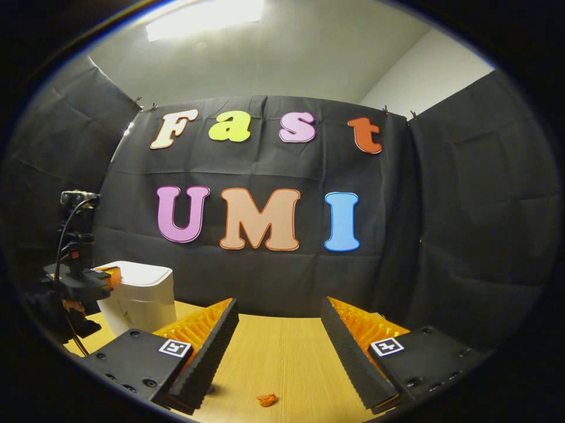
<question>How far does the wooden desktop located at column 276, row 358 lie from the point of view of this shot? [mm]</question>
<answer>About 410 mm</answer>
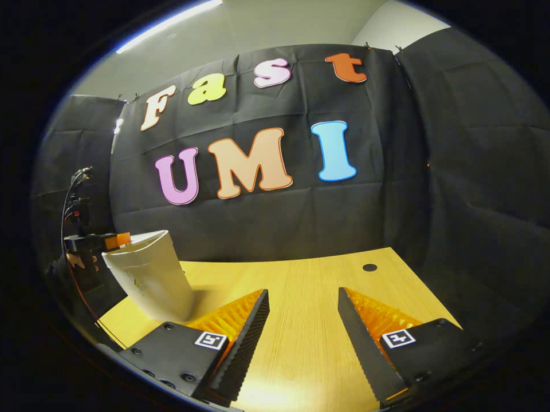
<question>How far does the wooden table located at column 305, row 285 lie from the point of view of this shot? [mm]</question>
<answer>About 592 mm</answer>
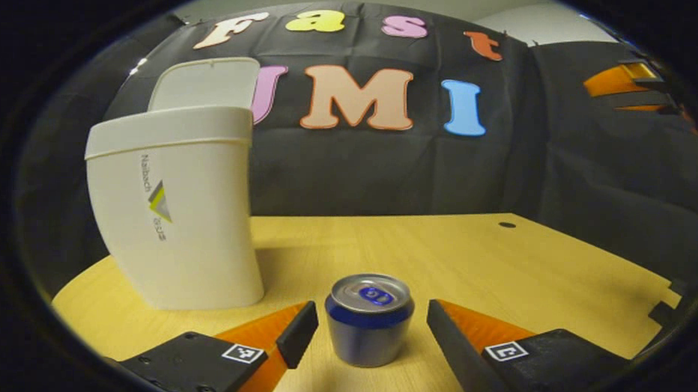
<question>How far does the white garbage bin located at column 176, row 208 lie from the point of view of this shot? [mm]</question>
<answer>About 206 mm</answer>
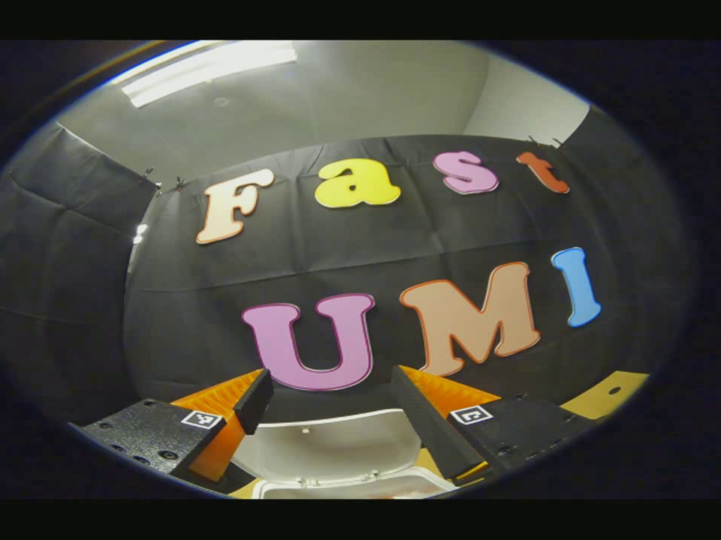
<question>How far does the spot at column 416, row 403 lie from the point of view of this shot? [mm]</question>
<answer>About 98 mm</answer>
